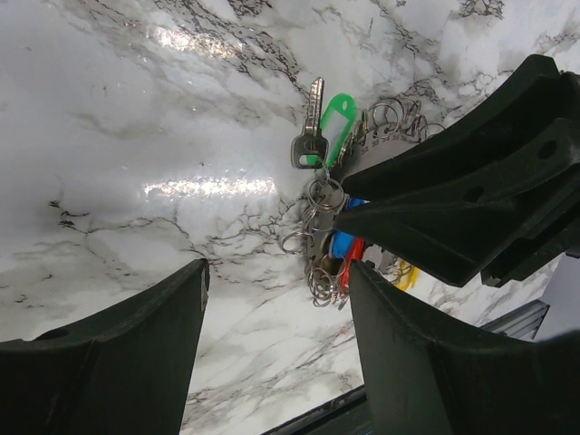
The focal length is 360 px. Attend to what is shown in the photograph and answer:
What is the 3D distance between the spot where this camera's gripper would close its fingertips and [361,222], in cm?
7.1

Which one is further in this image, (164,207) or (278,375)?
(278,375)

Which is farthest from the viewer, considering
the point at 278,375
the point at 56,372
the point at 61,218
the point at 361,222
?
the point at 278,375

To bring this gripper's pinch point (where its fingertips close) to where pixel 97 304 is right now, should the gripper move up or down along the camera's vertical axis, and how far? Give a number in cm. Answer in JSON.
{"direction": "down", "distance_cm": 2.3}

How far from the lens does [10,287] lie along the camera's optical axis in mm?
151

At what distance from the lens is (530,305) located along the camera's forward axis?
28.74 inches

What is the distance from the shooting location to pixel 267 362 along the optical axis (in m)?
0.278

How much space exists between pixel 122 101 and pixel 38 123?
0.032 meters

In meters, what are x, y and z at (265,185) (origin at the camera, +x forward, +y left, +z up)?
(0.210, 0.016, 0.021)

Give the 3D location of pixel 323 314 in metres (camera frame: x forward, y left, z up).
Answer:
(0.297, -0.026, -0.077)

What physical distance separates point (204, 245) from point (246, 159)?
0.177ft

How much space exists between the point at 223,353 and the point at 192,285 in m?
0.139

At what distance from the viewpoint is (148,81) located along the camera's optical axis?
15.1cm

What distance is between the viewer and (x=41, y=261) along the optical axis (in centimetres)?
15.4

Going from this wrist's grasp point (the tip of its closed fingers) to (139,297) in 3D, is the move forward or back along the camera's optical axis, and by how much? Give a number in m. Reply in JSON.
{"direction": "back", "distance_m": 0.050}

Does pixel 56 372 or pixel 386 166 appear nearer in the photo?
pixel 56 372

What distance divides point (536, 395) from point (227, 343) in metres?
0.223

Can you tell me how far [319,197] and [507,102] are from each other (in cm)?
11.5

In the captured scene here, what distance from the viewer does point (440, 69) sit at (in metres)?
0.263

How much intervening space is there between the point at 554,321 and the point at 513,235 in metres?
0.817

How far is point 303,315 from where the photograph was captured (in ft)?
0.924

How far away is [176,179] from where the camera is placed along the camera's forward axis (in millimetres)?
176

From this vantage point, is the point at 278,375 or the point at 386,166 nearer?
the point at 386,166

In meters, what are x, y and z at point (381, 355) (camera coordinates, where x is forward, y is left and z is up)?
(0.097, -0.024, -0.037)

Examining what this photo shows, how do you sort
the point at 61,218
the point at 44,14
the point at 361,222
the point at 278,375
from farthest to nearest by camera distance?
1. the point at 278,375
2. the point at 361,222
3. the point at 61,218
4. the point at 44,14

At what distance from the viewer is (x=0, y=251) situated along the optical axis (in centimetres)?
14.4

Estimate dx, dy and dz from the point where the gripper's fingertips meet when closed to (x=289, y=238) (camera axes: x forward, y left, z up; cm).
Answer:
(9.0, -0.4, 0.7)
